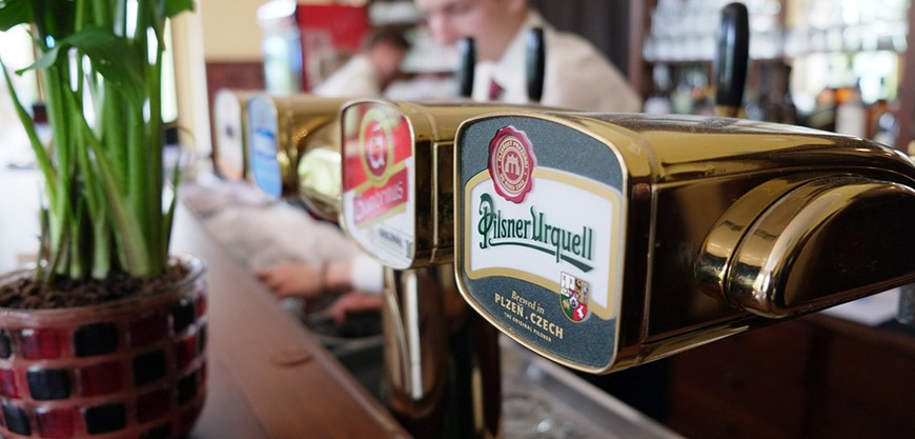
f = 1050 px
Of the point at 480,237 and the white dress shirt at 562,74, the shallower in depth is the point at 480,237.
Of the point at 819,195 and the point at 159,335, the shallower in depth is the point at 819,195.
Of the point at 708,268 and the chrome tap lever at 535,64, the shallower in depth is the point at 708,268.
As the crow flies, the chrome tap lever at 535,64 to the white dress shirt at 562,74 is one hundred eleven centimetres.
